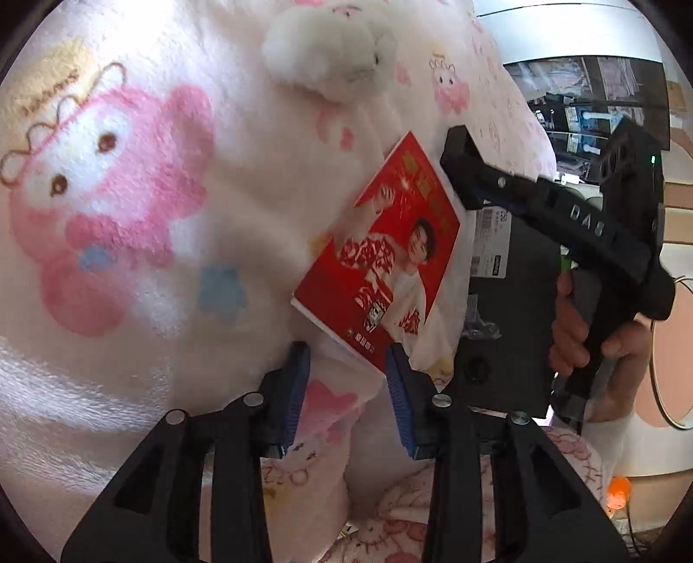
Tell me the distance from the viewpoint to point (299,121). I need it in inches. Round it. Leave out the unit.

3

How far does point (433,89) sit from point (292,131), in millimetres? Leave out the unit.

167

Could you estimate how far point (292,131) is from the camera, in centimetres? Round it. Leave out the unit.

9

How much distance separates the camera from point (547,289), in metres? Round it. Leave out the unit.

0.21

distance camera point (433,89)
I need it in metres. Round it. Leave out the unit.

0.17

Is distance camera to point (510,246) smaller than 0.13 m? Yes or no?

No.

